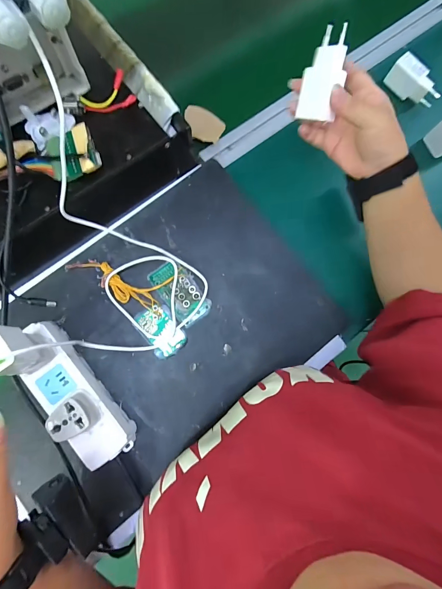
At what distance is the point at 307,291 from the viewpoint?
0.40 meters

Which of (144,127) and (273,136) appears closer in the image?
(144,127)

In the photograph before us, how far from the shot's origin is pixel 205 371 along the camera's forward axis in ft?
1.23

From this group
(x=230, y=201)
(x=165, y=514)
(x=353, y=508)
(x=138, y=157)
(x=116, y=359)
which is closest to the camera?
(x=353, y=508)

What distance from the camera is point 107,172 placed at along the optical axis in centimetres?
31.1

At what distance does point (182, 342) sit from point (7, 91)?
1.022 ft

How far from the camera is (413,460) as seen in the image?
0.17 m

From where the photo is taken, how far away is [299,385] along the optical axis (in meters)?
0.27

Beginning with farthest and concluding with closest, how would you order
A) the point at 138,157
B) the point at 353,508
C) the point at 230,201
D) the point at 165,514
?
1. the point at 230,201
2. the point at 138,157
3. the point at 165,514
4. the point at 353,508

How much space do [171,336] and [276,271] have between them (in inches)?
6.37

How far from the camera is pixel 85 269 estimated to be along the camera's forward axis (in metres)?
0.38

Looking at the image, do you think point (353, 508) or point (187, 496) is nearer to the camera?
point (353, 508)

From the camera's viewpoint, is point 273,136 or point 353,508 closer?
point 353,508

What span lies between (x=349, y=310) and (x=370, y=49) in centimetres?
43.4

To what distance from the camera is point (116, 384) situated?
0.36 meters

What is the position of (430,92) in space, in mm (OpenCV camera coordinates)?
(315, -304, 453)

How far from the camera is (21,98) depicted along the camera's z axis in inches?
11.23

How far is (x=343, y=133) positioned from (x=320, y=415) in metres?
0.30

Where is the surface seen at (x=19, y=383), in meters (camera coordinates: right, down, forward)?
(-0.220, 0.097, 0.324)

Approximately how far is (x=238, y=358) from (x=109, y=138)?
29.1cm

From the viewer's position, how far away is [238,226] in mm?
400

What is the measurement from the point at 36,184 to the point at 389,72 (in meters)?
0.52

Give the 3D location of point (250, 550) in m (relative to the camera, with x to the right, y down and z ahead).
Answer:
(0.019, 0.161, 0.189)
